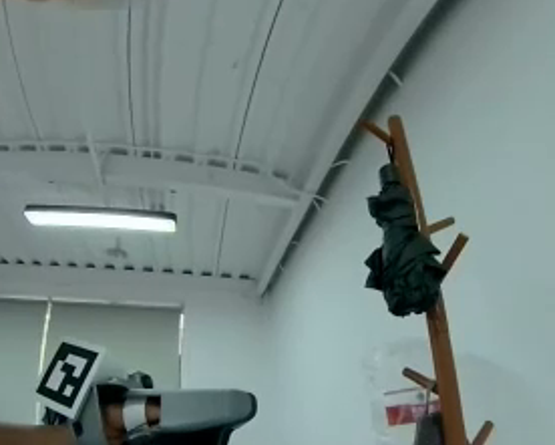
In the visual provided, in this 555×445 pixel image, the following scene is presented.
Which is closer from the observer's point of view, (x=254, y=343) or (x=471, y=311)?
(x=471, y=311)

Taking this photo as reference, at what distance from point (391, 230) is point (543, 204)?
1.883 feet

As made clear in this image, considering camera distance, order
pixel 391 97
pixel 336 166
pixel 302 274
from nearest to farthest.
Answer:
pixel 391 97, pixel 336 166, pixel 302 274

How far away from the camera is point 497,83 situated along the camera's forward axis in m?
0.915

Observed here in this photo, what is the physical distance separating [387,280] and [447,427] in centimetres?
23.8

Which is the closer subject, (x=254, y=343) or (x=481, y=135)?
(x=481, y=135)

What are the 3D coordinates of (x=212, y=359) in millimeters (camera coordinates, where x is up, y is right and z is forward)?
(-1568, -836, 3426)

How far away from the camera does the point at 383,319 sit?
1316mm

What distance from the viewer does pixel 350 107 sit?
1767 millimetres

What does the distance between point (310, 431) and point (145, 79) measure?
2625mm

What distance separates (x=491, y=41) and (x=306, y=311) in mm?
2118

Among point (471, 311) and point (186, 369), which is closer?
point (471, 311)

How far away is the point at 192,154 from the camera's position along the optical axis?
2365mm

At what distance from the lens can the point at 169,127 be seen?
7.116 feet

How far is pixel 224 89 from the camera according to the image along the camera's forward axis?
1.950m

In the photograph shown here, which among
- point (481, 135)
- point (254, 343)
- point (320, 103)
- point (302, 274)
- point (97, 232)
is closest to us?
point (481, 135)

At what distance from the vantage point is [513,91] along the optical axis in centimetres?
83.6

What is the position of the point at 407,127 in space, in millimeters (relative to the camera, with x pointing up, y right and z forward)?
(498, 616, 1458)

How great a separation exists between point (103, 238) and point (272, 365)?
2.347m

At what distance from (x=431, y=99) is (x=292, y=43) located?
2.724ft

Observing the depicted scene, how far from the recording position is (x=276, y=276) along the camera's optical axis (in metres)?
3.585

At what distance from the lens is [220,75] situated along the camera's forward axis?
187.1 centimetres

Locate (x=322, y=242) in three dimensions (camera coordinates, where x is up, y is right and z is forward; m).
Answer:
(-0.144, 0.334, 2.294)
